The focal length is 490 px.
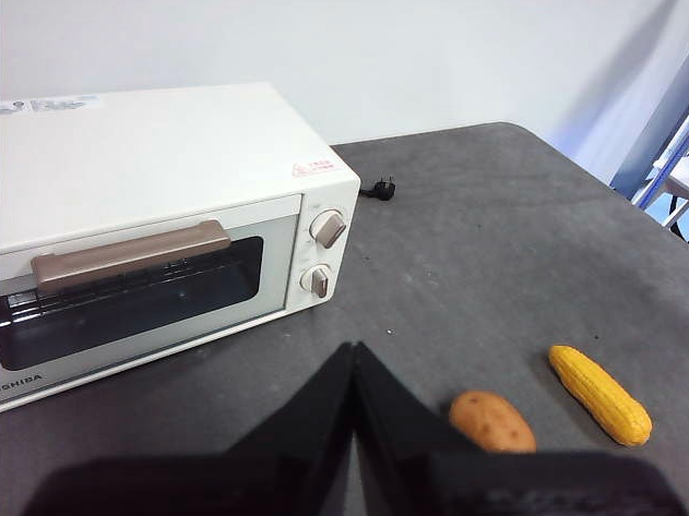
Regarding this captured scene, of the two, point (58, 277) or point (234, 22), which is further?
point (234, 22)

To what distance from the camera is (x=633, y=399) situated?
1.794 feet

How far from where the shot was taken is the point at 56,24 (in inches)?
22.97

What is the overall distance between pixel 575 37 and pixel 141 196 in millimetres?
1052

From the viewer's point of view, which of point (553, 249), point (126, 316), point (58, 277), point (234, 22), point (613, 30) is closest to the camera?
point (58, 277)

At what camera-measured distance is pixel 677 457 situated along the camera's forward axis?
0.545 metres

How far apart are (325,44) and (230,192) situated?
0.463 meters

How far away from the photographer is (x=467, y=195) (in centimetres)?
87.4

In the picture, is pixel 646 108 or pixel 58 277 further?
pixel 646 108

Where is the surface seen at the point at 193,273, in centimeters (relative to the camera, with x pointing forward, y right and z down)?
(47.3, -14.3, 1.5)

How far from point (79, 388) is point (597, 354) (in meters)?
0.608

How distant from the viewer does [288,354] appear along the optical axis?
563mm

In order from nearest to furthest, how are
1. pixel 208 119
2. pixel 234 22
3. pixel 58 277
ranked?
pixel 58 277 < pixel 208 119 < pixel 234 22

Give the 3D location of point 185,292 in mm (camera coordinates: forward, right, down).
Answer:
(478, -153, 34)

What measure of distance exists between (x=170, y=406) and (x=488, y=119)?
0.922 meters

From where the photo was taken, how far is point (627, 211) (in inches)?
36.53

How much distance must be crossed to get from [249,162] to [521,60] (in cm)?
81.3

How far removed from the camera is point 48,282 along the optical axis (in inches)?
13.21

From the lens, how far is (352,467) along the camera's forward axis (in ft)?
1.566

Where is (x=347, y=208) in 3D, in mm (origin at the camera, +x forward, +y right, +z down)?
(493, 3, -49)

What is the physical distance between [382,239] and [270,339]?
0.840 feet

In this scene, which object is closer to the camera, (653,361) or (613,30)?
(653,361)

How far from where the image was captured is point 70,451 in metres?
0.446
